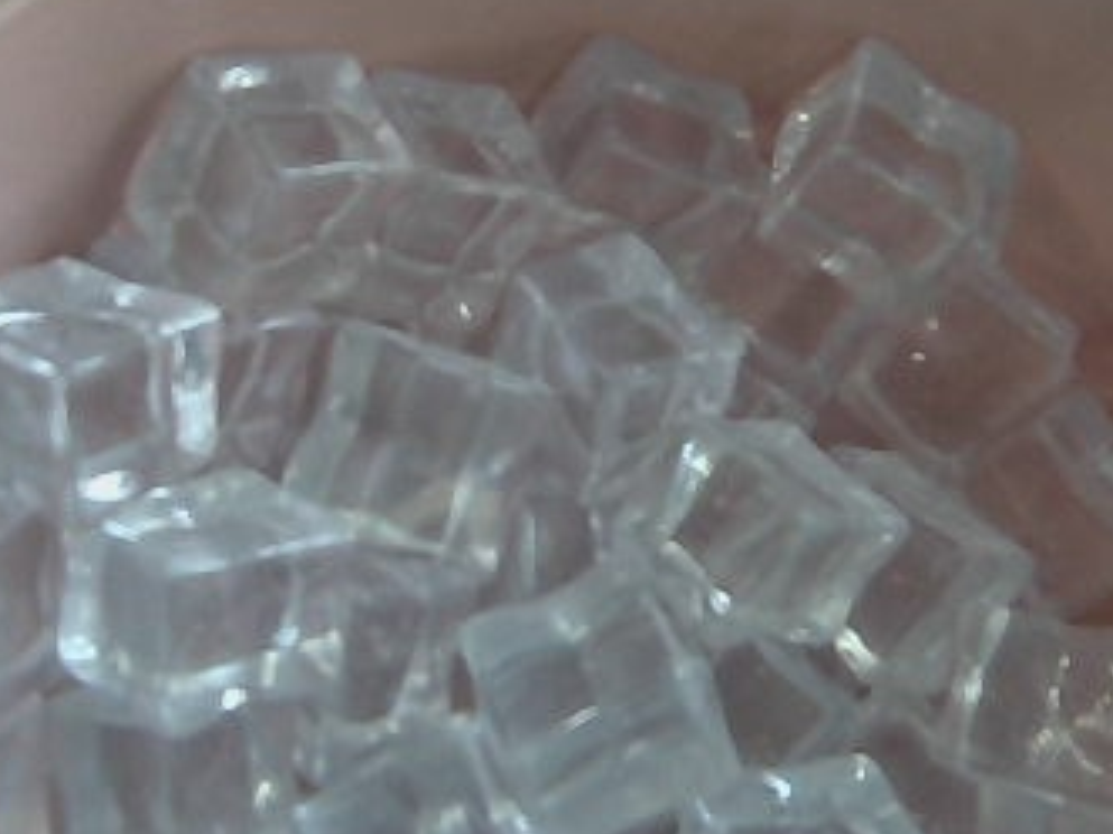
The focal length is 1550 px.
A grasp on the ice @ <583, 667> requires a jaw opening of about 2.6 centimeters.
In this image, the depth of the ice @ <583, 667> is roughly 17.7 centimeters.
